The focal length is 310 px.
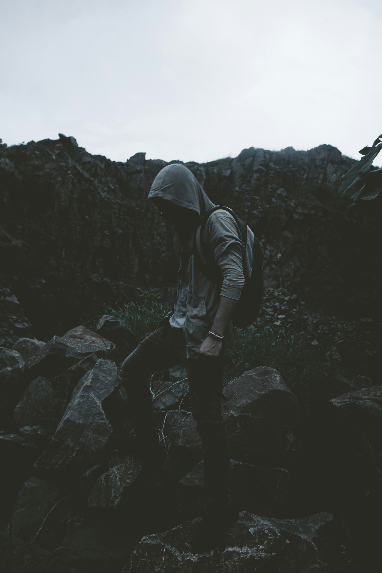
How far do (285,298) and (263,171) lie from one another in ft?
10.6

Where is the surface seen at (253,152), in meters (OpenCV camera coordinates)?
(1.44, -3.12, 7.20)

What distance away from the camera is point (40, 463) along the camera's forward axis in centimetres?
232

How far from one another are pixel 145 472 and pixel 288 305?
11.8 feet

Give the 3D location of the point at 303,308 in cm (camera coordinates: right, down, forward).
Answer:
(184, 36, 509)

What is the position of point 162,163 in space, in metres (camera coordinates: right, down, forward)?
(-0.62, -2.72, 6.88)

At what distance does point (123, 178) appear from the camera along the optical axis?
6626 millimetres

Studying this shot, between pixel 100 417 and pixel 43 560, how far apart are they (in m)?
0.88

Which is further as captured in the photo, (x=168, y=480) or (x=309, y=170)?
(x=309, y=170)

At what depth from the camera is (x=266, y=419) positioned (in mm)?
2357

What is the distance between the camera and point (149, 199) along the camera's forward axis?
184cm

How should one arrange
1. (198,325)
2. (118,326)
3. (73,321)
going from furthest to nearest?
(73,321) → (118,326) → (198,325)

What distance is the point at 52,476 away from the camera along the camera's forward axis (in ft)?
7.63

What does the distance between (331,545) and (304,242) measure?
486cm

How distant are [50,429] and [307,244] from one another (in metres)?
5.05

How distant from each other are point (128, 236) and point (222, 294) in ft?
15.6

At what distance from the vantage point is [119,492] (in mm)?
2055

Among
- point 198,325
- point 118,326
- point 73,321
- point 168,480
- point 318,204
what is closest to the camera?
point 198,325

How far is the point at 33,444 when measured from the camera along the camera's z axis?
8.44 ft

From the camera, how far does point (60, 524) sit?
2.11m

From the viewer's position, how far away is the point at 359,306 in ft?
15.6

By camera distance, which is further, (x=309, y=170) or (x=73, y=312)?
(x=309, y=170)
